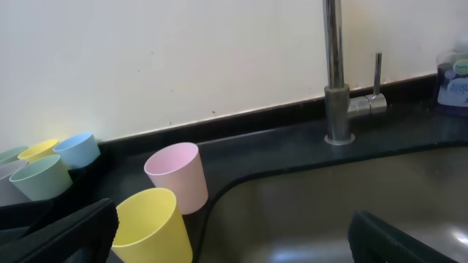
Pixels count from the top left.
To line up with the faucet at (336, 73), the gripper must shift right.
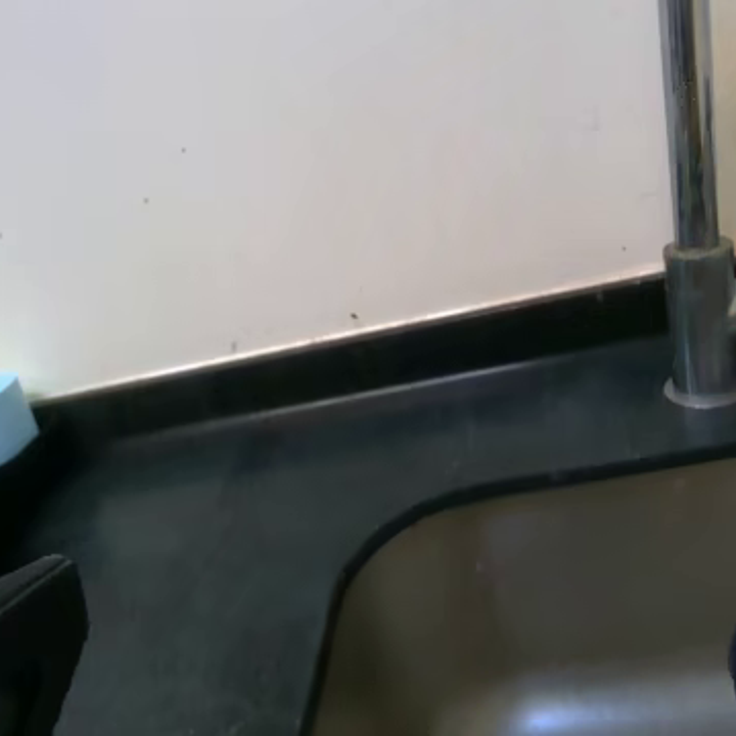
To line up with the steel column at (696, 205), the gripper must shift right.
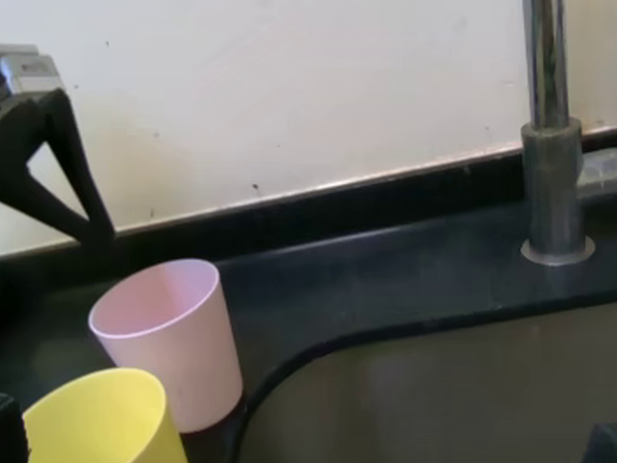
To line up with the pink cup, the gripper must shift left.
